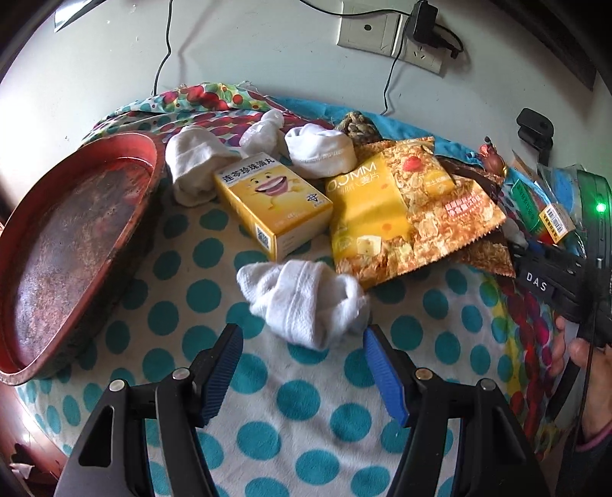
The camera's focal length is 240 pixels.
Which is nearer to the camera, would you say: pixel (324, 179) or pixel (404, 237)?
Pixel (404, 237)
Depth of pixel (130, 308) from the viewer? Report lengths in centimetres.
14 cm
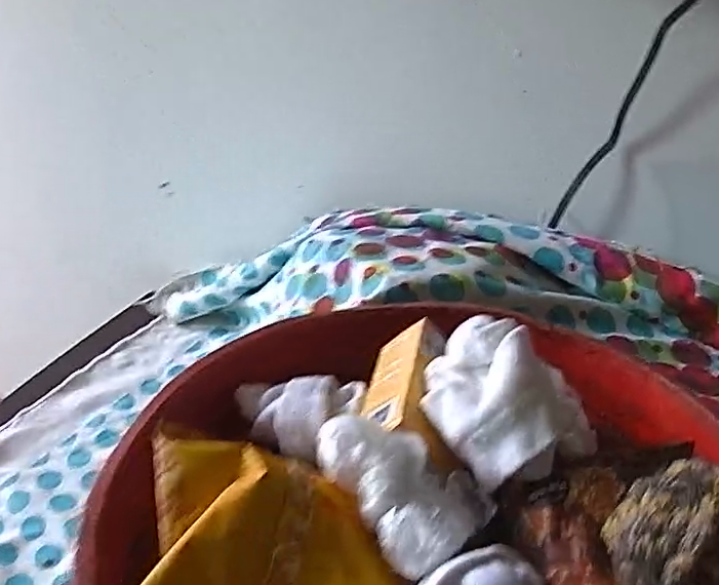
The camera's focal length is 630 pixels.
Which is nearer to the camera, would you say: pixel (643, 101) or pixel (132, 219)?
Pixel (643, 101)
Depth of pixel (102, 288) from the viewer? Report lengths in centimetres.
83 cm
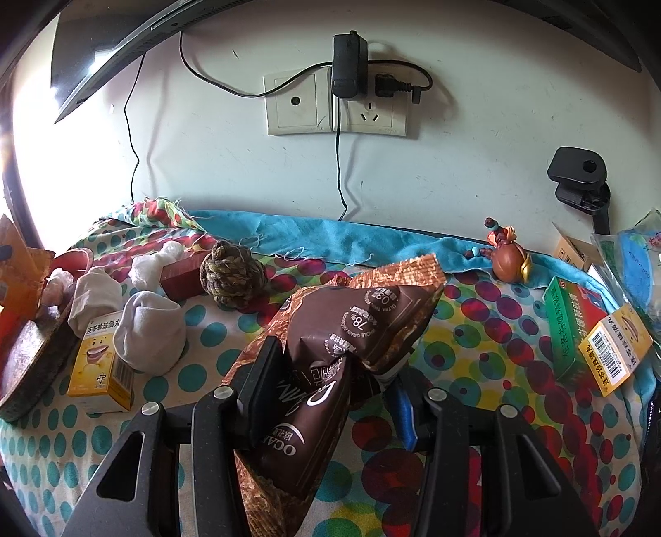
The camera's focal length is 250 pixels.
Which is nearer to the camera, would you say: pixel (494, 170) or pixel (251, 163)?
Pixel (494, 170)
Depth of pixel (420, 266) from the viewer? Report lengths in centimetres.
9 cm
